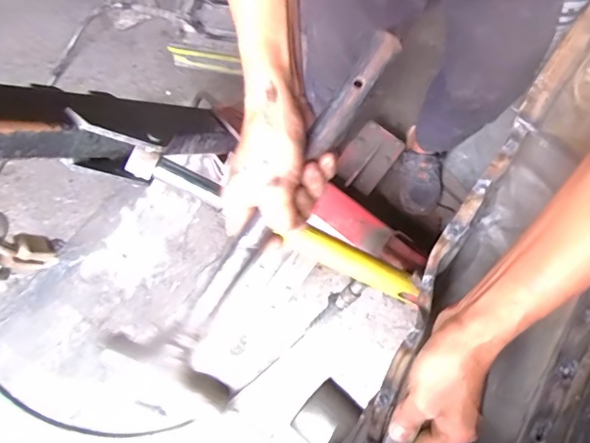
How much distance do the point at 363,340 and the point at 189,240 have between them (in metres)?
0.522

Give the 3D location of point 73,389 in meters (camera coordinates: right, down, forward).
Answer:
(-0.545, 0.413, 1.089)

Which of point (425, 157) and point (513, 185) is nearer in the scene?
point (513, 185)

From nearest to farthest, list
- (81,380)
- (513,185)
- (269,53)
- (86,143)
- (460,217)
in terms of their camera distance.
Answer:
(269,53) < (460,217) < (513,185) < (86,143) < (81,380)

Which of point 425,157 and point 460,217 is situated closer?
point 460,217

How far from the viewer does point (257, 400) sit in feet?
3.603

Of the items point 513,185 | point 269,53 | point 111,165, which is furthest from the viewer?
point 111,165

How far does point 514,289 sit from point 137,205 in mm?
1027

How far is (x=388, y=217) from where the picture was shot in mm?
1147

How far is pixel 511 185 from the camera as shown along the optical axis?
1.723 feet

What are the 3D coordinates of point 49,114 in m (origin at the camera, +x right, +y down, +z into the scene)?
(-0.413, -0.180, 0.746)

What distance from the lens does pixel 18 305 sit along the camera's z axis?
1.117 meters

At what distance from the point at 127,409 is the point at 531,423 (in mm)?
980

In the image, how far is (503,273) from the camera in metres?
0.336

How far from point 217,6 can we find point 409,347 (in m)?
1.018

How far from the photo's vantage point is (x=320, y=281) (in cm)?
115.2

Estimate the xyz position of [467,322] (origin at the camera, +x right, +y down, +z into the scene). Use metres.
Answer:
(0.132, 0.078, 0.339)

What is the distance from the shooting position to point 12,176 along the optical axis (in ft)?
3.931

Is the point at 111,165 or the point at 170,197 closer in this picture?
the point at 111,165

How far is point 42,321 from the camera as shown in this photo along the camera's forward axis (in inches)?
43.25

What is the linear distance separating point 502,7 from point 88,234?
104.9 centimetres

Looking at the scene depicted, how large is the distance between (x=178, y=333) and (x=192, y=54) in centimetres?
100.2

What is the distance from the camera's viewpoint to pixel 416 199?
3.807 ft
